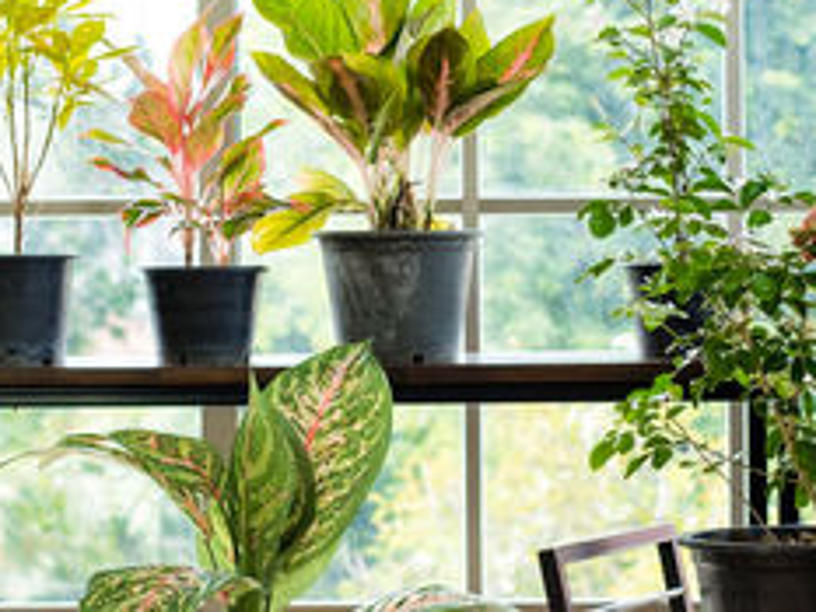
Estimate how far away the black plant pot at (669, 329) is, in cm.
372.3
